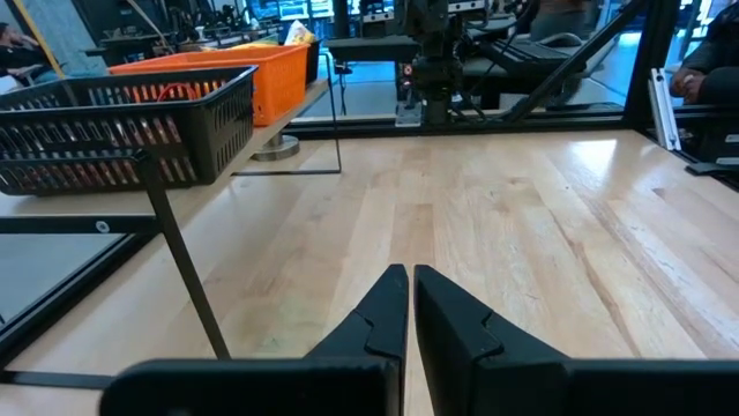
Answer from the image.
1. How far is it from point (137, 298) over to point (438, 171) (centimeters)?
From point (137, 298) to point (438, 171) it is 44.1 cm.
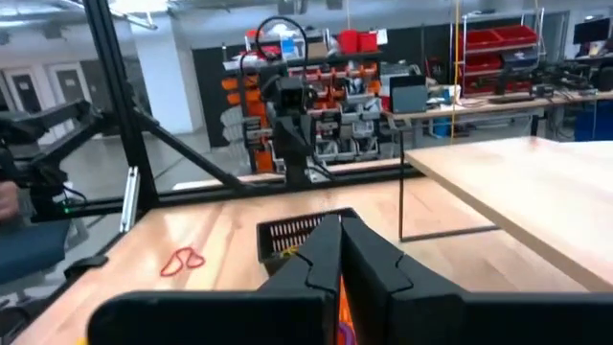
2. How far is it from point (23, 270) over to point (534, 41) (centimeters)?
From point (23, 270) to point (534, 41) it is 466.6 cm.
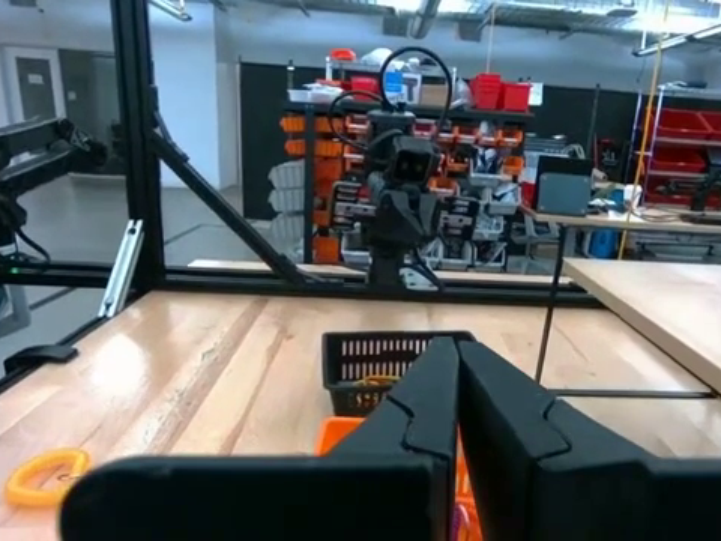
3. How far is it from point (520, 361) over to point (50, 423) (centimeters)?
From point (520, 361) to point (50, 423) it is 46.5 cm.
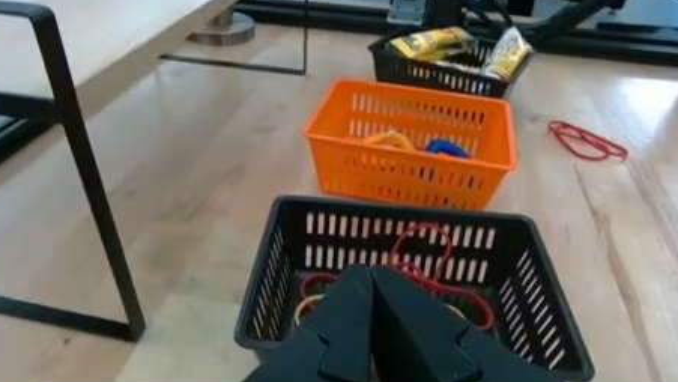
4. How far is it from point (575, 278) over to point (226, 68) (centimeters)?
From point (575, 278) to point (226, 68) it is 47.1 cm.
